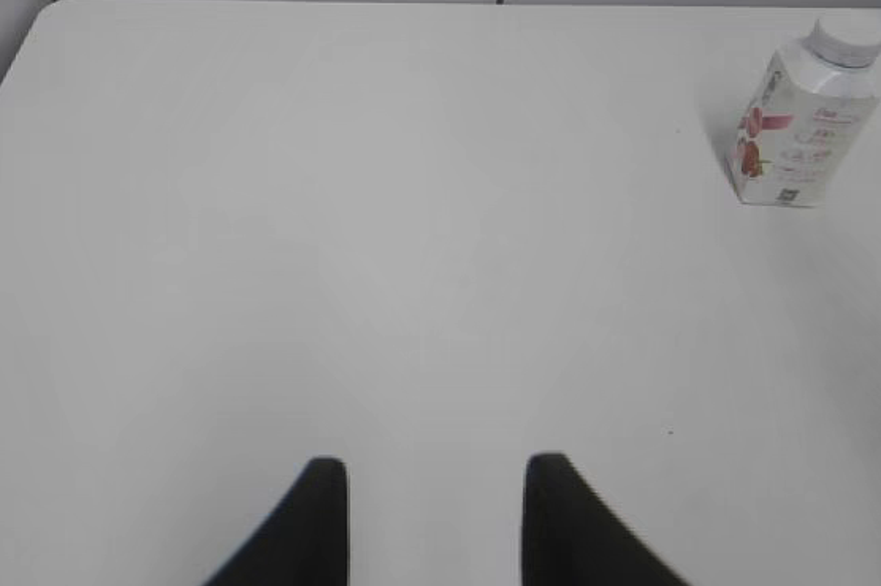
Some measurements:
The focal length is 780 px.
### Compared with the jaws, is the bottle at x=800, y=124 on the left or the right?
right

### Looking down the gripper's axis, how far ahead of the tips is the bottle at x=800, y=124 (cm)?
35.0 centimetres

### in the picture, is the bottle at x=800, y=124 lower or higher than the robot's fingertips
higher

